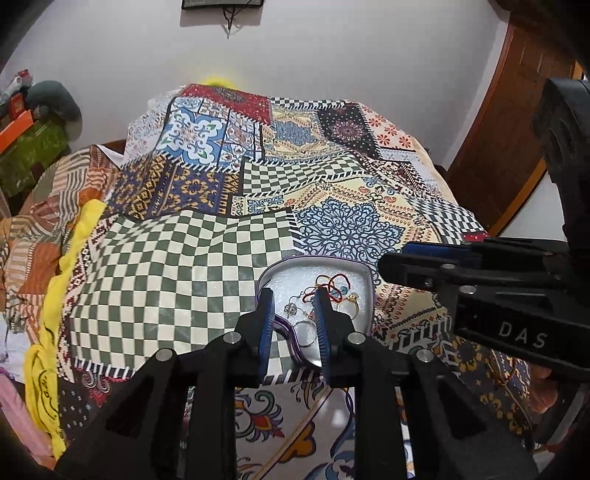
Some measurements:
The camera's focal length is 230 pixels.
Point (x=401, y=234) sits 0.25 metres from the camera.
The depth at point (x=377, y=367) is 0.06 metres.
Seen from the camera, point (x=475, y=206) lies further off than point (x=145, y=260) by about 1.24 metres.
Point (x=326, y=420) and point (x=479, y=256) differ in depth, and the closer of them is point (x=479, y=256).
Relative to the camera, point (x=239, y=72) sits at a depth of 0.95 metres.
